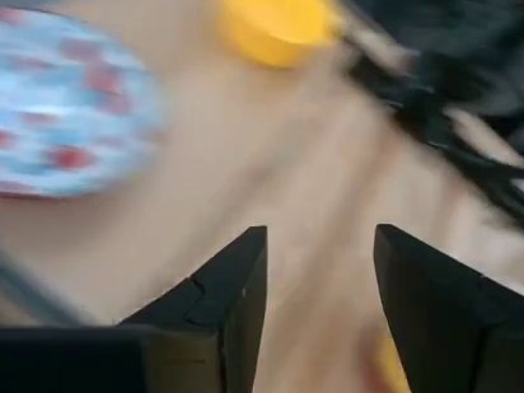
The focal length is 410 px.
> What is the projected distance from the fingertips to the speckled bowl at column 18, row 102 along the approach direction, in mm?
156
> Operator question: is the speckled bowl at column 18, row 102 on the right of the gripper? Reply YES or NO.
NO.
